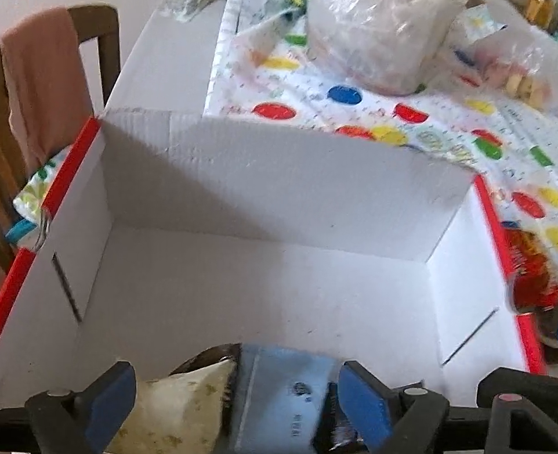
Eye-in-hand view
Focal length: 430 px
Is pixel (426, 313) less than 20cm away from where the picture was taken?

no

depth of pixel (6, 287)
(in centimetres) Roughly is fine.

17

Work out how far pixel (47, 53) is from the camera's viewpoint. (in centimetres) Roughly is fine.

59

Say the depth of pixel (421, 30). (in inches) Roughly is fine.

20

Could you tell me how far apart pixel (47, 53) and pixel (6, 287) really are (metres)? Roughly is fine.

0.57

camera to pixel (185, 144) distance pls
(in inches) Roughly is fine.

12

